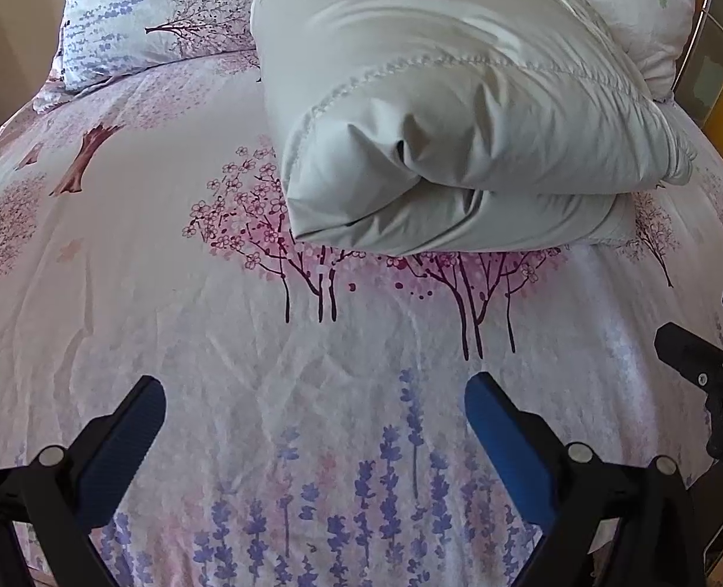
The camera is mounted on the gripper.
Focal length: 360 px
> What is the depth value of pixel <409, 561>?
12.4 cm.
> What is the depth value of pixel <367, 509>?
13.6 cm.
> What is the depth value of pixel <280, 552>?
12.2 cm.
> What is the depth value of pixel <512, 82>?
9.7 cm.
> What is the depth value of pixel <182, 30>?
28.3 cm.
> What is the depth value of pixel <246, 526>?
12.6 cm.
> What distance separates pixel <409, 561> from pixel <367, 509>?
3.2 cm.
